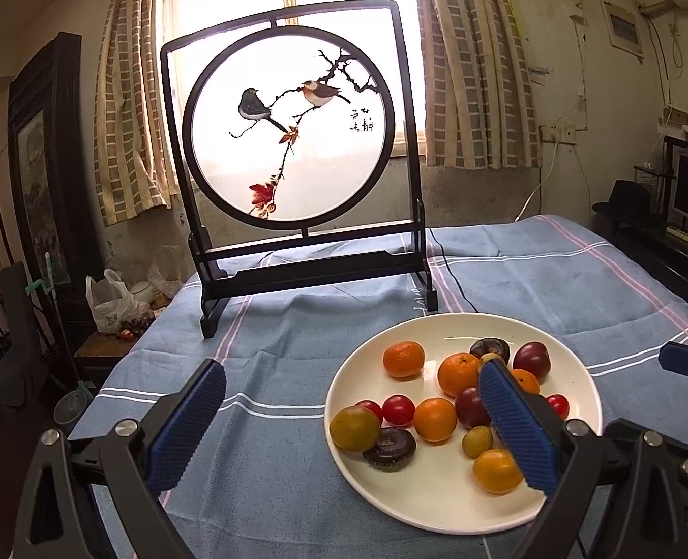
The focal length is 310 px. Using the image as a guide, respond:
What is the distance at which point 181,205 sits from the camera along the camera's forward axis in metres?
1.161

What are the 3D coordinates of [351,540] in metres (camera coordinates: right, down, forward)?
(0.004, 0.193, 0.171)

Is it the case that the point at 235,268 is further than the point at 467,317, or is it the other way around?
the point at 235,268

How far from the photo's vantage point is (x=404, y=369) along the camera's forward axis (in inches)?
11.78

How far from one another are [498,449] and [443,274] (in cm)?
36.5

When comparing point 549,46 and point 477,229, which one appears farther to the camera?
point 549,46

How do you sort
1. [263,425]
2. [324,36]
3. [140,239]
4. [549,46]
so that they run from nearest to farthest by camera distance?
1. [263,425]
2. [324,36]
3. [549,46]
4. [140,239]

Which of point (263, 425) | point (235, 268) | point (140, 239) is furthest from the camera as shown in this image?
point (140, 239)

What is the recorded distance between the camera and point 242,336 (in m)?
0.420

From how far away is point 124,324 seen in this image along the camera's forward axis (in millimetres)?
978

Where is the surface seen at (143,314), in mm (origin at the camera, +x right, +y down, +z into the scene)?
(-771, 136, 1017)

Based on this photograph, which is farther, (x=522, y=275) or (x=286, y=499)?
(x=522, y=275)

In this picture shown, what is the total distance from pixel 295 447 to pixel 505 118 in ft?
3.428

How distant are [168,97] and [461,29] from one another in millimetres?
884

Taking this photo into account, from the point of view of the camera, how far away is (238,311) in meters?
0.485

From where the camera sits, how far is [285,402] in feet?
1.020

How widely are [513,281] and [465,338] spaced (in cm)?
19.4

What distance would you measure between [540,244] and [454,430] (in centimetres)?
48.6

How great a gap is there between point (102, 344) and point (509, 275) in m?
1.323

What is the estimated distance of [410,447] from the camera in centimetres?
21.6

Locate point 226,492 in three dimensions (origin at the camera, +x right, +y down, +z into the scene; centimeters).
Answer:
(-10.1, 18.1, 20.6)

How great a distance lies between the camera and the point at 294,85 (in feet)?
1.192

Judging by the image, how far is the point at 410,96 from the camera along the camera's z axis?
1.209 feet
